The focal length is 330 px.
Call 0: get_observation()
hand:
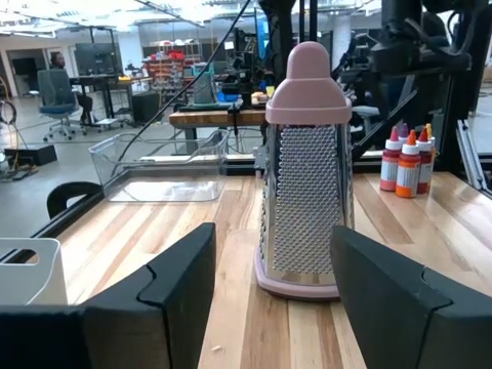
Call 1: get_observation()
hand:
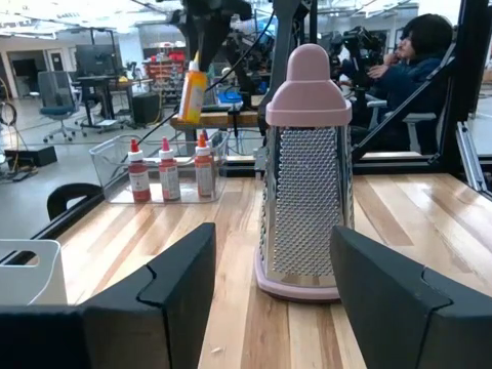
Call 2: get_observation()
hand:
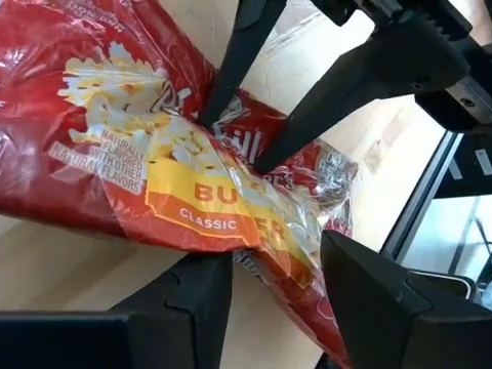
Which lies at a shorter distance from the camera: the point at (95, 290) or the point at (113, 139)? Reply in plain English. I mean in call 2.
The nearer one is the point at (113, 139).

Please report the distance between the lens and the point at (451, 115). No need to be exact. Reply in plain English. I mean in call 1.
0.7 meters or so.

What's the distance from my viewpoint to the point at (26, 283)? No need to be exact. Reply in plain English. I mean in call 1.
Maybe 0.4 meters.

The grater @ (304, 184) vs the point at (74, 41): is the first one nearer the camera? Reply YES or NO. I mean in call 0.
YES.

